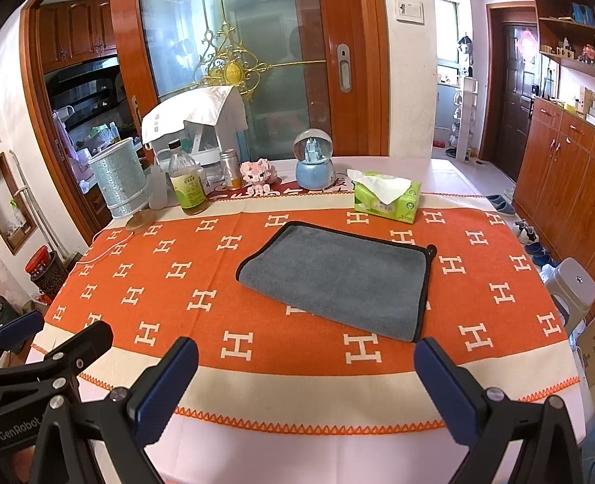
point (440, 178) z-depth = 659 millimeters
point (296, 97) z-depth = 770 millimeters
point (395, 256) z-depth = 424 millimeters
